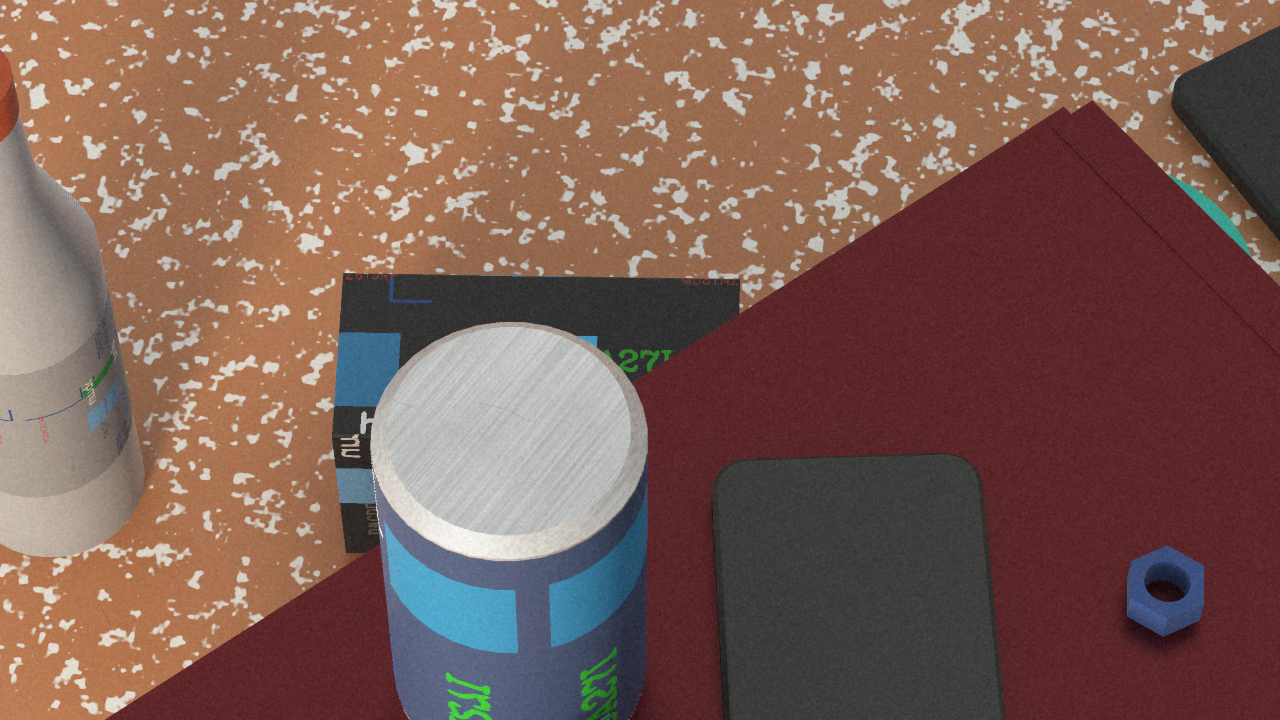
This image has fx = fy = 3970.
Operator: point (1, 499) or the can located at (513, 527) nearer to camera
Robot: The can located at (513, 527)
Operator: Depth reading at point (798, 129), in m?
Robot: 1.436 m
Operator: What's the distance between the nut located at (1170, 571) and the can located at (513, 527), in m?
Robot: 0.214 m
Operator: Depth estimate for the nut located at (1170, 571), please. I need it in m.
Robot: 1.054 m
Operator: How far from the camera would you say point (21, 646) is, in m?
Robot: 1.322 m
Operator: Straight-line distance, point (1, 499) to point (1008, 560), in m?
Robot: 0.398 m
Operator: distance camera point (863, 282)
I need it in m.
Robot: 1.110 m
Operator: Can you tell me which is farther away, point (1008, 560) or point (258, 90)?
Robot: Point (258, 90)
